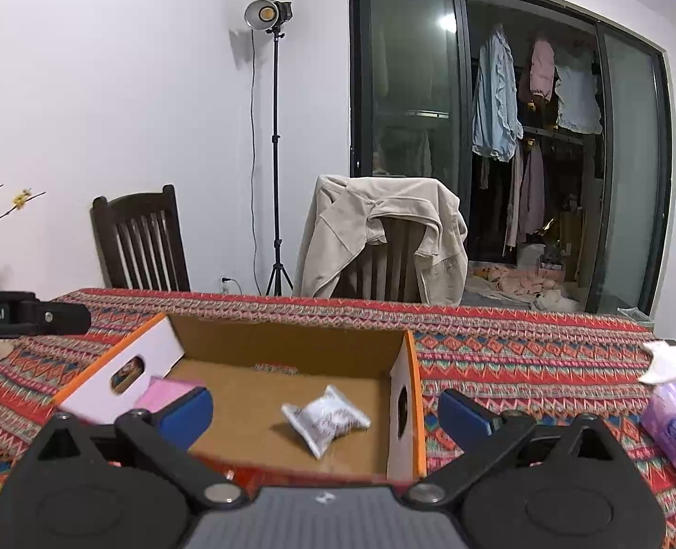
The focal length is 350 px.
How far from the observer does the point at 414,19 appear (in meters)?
1.627

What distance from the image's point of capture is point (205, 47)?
123.8cm

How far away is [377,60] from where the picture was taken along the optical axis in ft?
5.697

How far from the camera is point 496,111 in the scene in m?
2.086

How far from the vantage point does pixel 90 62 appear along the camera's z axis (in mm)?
649

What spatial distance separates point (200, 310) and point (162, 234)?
0.630 m

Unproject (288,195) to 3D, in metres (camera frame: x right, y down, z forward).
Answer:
(-0.258, -0.421, 1.802)

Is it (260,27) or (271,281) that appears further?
(271,281)

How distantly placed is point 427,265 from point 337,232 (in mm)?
316

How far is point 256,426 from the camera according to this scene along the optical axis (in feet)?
1.071

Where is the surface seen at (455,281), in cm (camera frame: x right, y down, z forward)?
(39.9, 1.7, 113.7)

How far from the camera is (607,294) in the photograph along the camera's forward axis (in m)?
1.947

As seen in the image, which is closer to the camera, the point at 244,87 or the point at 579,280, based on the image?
the point at 244,87

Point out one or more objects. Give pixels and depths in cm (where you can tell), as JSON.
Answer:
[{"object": "pink snack packet", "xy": [165, 390]}, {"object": "white snack packet", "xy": [326, 418], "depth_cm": 30.7}, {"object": "light stand", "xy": [275, 158], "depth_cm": 171.4}, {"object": "open cardboard box", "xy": [279, 341], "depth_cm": 41.6}, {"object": "beige jacket", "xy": [382, 238], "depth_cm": 115.3}, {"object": "purple tissue pack", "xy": [675, 428]}]

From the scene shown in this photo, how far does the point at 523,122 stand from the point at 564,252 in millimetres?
1542

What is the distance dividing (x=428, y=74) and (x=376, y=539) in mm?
2168

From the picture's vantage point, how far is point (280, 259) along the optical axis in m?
1.889

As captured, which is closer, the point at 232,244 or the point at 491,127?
the point at 232,244
